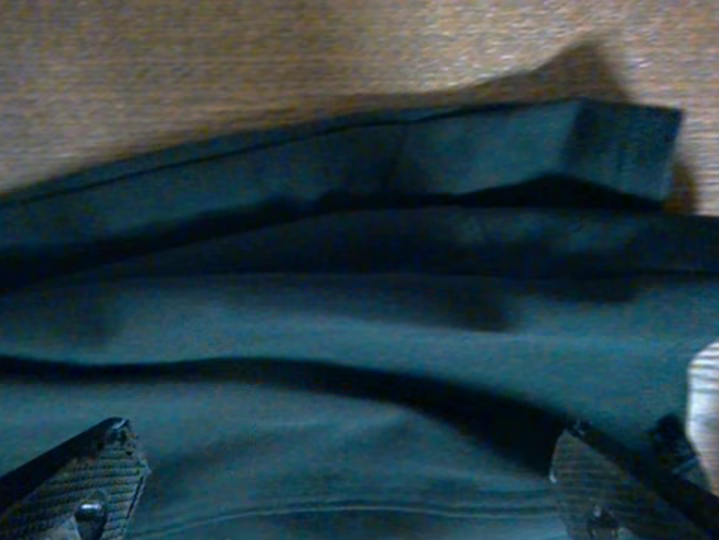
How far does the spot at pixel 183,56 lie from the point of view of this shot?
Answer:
roughly 11.1 cm
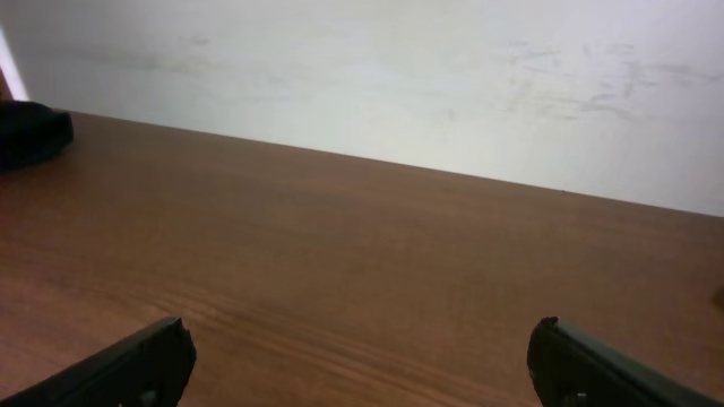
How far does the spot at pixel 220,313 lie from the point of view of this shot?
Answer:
roughly 32.3 cm
